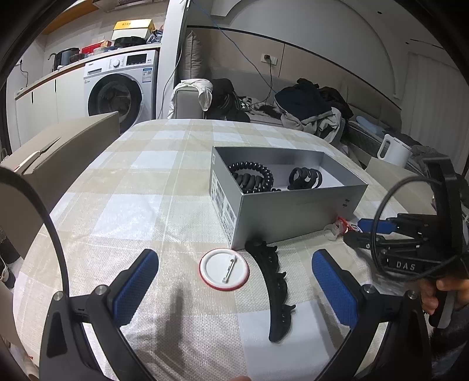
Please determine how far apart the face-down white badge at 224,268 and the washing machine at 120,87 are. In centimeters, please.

139.3 cm

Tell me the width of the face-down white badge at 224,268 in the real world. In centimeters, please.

4.3 cm

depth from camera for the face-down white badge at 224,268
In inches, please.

5.8 in

